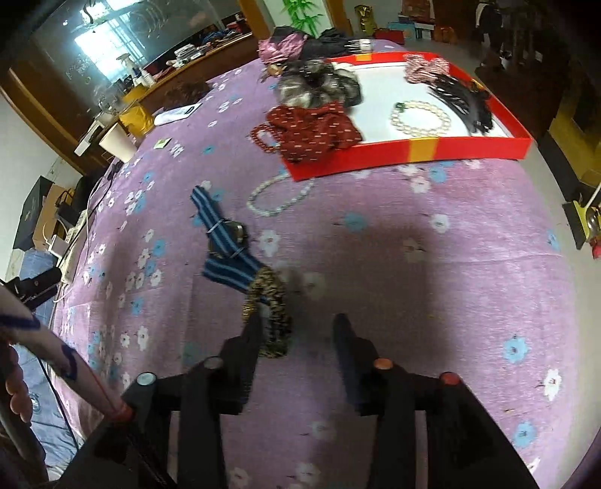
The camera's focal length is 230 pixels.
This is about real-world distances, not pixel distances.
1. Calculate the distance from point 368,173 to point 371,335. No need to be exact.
14 cm.
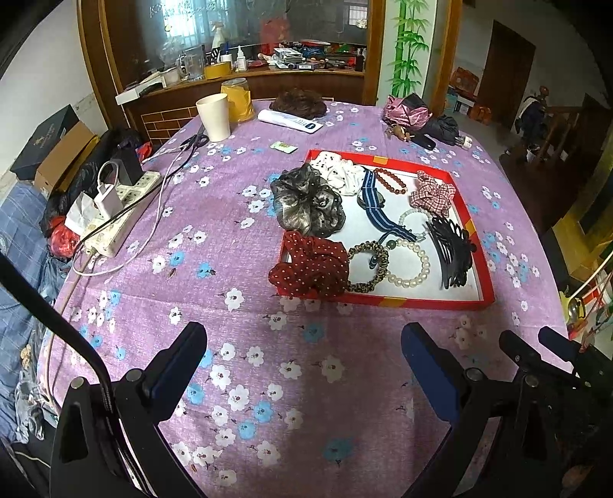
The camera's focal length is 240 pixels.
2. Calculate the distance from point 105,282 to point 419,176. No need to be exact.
54 cm.
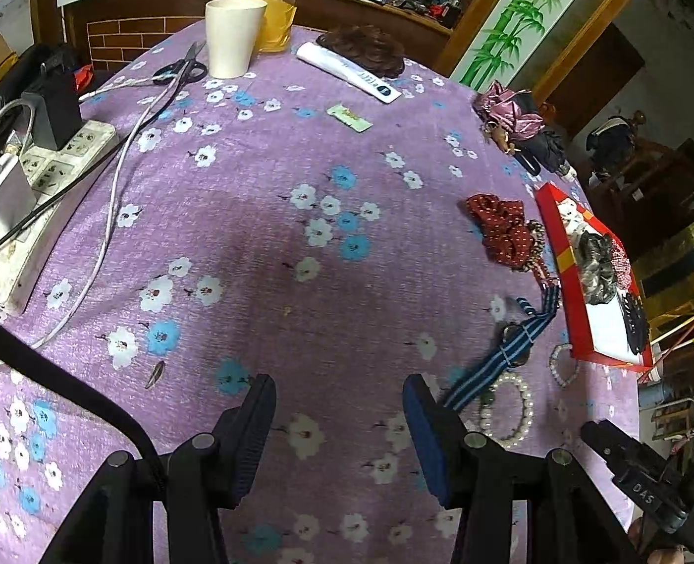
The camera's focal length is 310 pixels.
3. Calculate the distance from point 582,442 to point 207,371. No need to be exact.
39 cm.
